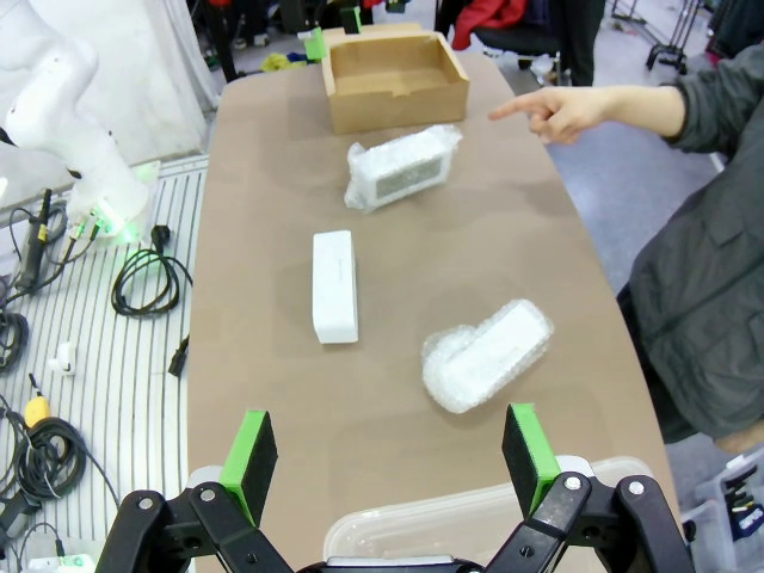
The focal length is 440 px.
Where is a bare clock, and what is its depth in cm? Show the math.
Location: (334, 285)
Opposite edges: (331, 232), (336, 343)
Size in pixels = √((336 - 331)² + (343 - 232)²) = 111 px
Physical size ≈ 13.8 cm
Distance from the camera = focal length × physical size / size in pixels = 440 × 13.8 / 111 = 54.7 cm
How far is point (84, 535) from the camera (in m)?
0.522
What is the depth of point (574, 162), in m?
1.972
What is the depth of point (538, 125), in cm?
53.4
